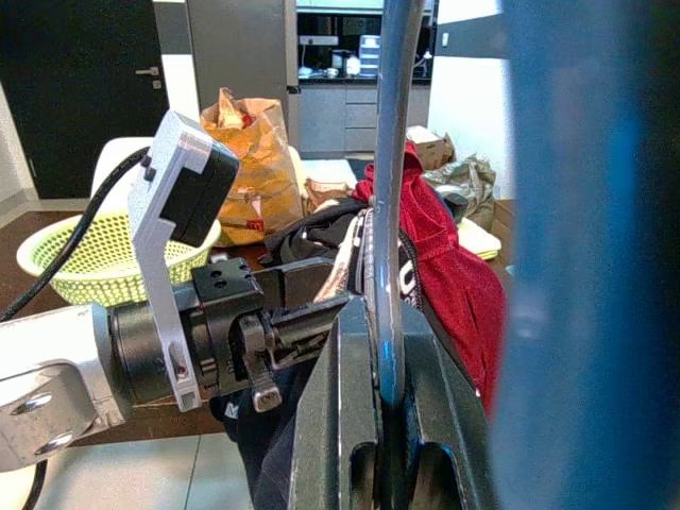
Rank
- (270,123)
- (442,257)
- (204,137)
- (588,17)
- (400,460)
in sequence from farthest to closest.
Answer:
(270,123)
(442,257)
(204,137)
(400,460)
(588,17)

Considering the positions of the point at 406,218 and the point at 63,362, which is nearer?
the point at 63,362

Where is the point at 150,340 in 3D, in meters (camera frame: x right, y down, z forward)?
(-0.084, 0.041, 0.193)

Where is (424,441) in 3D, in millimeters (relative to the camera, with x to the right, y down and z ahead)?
(13, 29, 65)

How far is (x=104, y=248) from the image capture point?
81.0 centimetres

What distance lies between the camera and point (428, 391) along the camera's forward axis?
0.07 metres

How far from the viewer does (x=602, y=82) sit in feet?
0.16

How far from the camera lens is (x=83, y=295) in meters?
0.63

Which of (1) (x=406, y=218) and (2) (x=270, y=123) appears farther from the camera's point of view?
(2) (x=270, y=123)

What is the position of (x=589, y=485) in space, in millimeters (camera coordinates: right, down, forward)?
(34, 32, 58)

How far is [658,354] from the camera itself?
5.1 cm

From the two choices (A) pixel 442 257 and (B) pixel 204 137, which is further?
(A) pixel 442 257

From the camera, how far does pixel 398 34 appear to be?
6.4 cm

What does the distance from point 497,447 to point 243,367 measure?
152mm

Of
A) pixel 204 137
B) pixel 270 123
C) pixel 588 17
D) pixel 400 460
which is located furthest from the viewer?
pixel 270 123

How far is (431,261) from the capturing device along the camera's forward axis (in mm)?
482

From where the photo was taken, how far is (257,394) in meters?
0.18

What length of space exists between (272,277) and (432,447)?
0.582 ft

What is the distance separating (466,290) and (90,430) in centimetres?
39.6

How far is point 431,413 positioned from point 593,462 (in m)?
0.02

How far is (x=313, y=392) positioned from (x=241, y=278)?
5.49 inches

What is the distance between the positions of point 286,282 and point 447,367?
166 mm

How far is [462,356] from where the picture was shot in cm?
47.8
